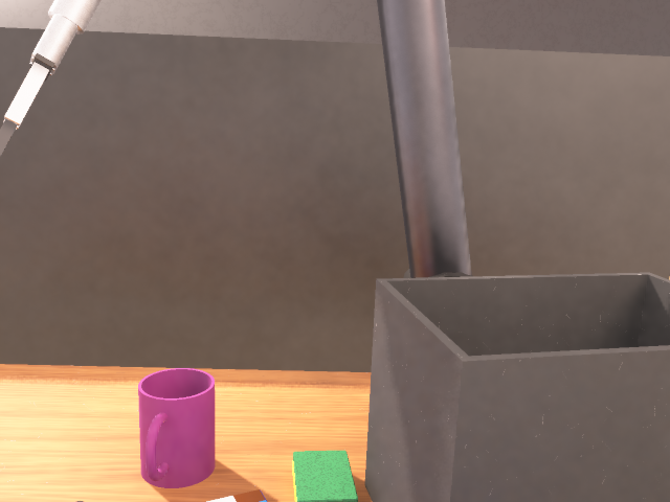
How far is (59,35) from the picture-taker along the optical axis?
71.3cm

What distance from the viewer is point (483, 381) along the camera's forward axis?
1.386 ft

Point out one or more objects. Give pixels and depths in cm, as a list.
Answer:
- mug [177,427]: 62.2 cm

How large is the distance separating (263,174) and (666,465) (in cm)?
80.3

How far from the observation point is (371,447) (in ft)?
2.066

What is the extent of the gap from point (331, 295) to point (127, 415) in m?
0.483

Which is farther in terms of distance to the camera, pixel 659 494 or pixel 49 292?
pixel 49 292

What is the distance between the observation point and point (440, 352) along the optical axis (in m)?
0.453

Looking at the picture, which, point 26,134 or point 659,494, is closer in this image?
point 659,494

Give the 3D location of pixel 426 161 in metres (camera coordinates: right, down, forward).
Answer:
(0.099, -0.097, 0.690)

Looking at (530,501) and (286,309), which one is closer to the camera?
(530,501)

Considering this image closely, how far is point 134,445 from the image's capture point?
0.713 m

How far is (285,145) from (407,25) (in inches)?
18.99

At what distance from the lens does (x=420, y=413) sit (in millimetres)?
493

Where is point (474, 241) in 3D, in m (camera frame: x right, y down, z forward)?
(0.254, -0.018, 1.161)

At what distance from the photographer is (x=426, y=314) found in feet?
2.023

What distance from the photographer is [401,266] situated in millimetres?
1167

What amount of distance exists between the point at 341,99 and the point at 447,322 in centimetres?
58.5
